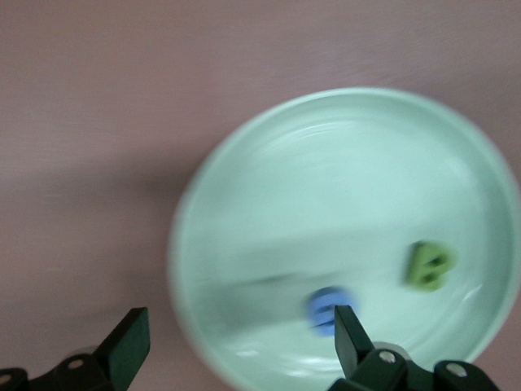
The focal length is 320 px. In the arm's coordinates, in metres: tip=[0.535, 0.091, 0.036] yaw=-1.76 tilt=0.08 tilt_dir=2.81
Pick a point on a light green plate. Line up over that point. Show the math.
Light green plate: at (319, 195)
Where the gripper would land: (245, 279)
Error right in the picture: about 0.046 m
Error up in the picture: about 0.053 m
Picture right, in the arm's axes = (cos(yaw), sin(yaw)) = (cos(-1.76), sin(-1.76)) = (-0.188, -0.982)
Picture up, in the arm's axes = (-sin(yaw), cos(yaw)) = (0.982, -0.188)
Move = error right * picture right + error up * picture up = 0.046 * (-0.188, -0.982) + 0.053 * (0.982, -0.188) = (0.043, -0.055) m
New position = tip + move = (0.535, 0.091) + (0.043, -0.055) = (0.578, 0.036) m
Distance to move = sqrt(0.043^2 + (-0.055)^2) = 0.070 m
Lined up before moving (within 0.02 m)? 0.070 >= 0.02, so no
